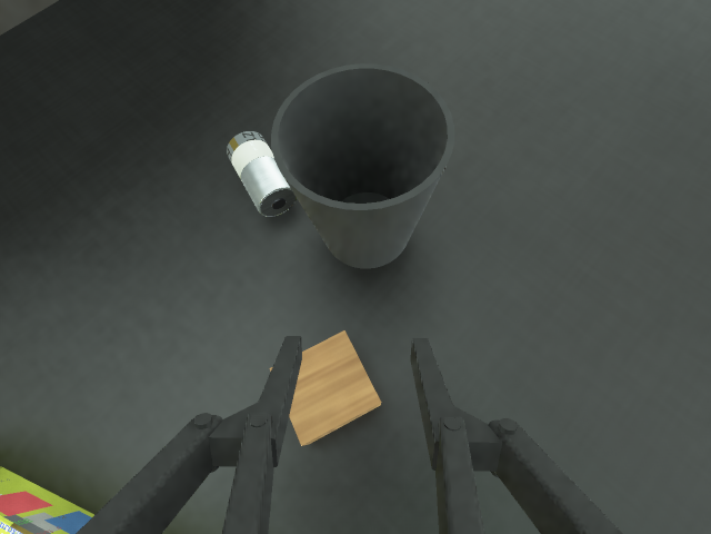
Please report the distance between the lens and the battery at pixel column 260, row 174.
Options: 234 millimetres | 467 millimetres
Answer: 234 millimetres
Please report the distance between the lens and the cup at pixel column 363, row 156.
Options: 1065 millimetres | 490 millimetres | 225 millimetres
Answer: 225 millimetres
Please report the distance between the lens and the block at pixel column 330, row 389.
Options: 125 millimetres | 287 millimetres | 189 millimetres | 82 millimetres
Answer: 189 millimetres
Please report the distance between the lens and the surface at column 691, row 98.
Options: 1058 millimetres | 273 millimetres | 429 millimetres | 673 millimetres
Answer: 273 millimetres
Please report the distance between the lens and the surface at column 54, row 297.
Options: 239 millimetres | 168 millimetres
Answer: 239 millimetres
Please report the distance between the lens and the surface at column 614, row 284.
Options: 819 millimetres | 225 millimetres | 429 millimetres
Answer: 225 millimetres
